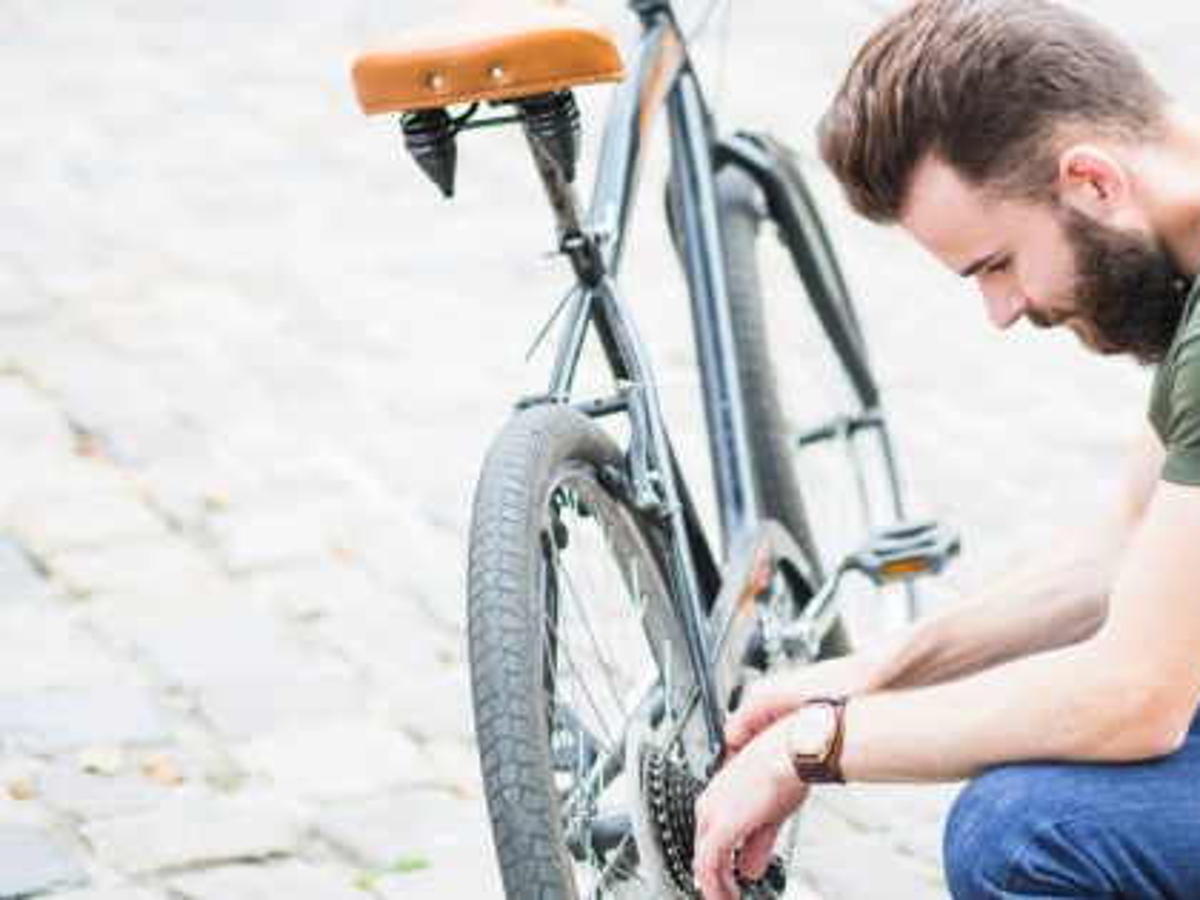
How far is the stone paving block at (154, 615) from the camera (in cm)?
421.5
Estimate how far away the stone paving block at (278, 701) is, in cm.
392.2
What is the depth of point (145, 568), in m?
4.363
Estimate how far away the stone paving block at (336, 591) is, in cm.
434.4
